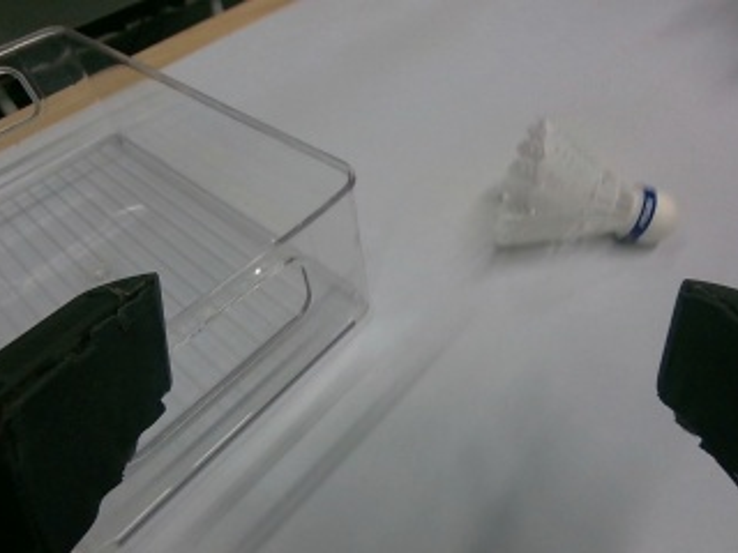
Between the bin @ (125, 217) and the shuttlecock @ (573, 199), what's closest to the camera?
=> The nearer one is the shuttlecock.
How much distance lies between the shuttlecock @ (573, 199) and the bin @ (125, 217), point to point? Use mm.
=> About 243 mm, straight-line.
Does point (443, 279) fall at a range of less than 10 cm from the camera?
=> no
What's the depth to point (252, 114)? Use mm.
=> Around 349 mm.
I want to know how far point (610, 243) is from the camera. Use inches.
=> Somewhere near 10 in.
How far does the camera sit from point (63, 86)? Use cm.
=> 33 cm, roughly.
